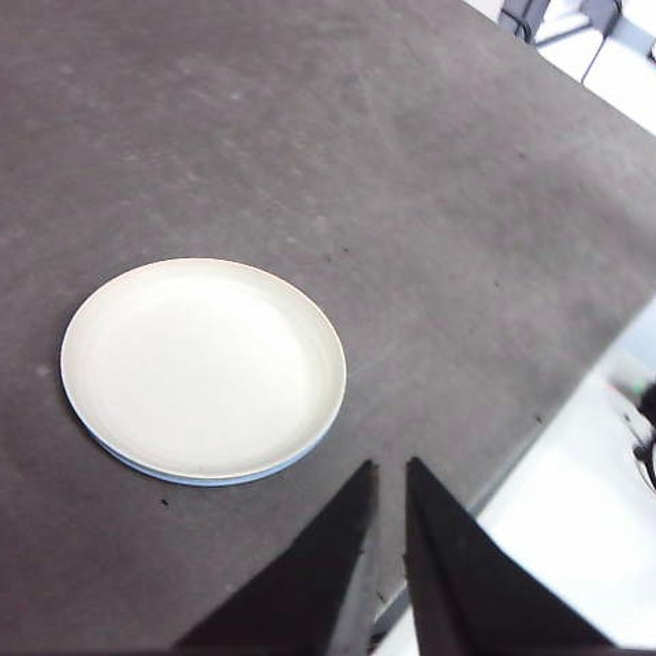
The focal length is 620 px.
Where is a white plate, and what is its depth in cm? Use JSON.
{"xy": [202, 366], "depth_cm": 49.4}
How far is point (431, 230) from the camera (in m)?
0.69
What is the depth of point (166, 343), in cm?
49.8
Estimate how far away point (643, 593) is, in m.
0.48
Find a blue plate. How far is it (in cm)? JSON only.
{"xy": [207, 479], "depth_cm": 43.0}
